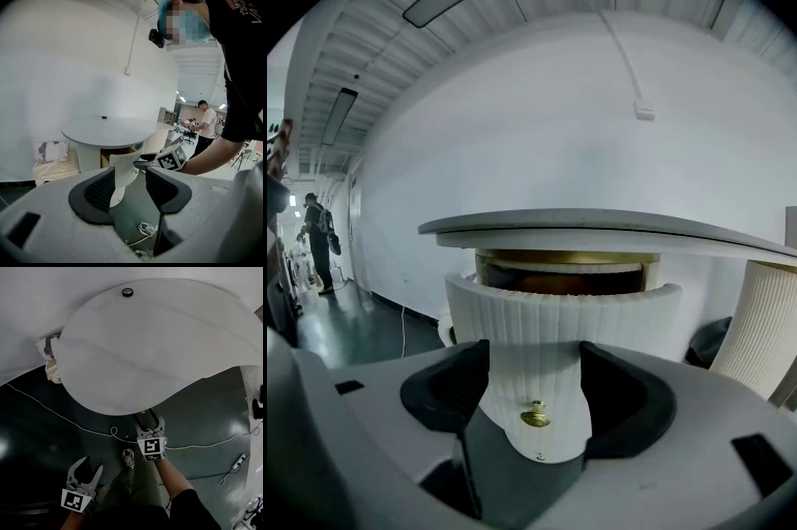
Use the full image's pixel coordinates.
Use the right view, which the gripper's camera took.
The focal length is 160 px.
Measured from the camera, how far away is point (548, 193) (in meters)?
0.659

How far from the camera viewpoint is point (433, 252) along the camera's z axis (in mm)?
961

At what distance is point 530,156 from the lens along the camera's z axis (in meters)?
0.650

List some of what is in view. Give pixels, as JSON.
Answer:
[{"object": "drawer", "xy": [564, 311]}, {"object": "tabletop", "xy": [611, 222]}, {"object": "small gold knob", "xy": [534, 416]}, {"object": "ribbed column", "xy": [761, 321]}]

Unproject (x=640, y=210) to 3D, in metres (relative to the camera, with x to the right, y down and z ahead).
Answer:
(0.445, -0.223, 0.551)

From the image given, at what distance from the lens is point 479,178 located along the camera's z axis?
75.2 centimetres

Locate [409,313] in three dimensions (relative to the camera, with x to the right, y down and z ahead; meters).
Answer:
(-1.179, 0.464, 1.236)

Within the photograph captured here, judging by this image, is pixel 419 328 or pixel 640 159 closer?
pixel 640 159

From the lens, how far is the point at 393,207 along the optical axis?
41.84 inches

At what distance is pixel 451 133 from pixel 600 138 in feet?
2.934

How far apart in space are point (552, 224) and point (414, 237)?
51.43 inches

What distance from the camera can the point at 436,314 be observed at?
1079 mm

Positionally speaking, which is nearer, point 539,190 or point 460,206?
point 539,190

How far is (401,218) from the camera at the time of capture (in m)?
1.040

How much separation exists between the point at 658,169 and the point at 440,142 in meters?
1.259

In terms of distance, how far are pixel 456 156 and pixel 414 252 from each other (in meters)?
0.765

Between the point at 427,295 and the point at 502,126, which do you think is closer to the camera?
the point at 502,126

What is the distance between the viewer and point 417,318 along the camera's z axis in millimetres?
1202
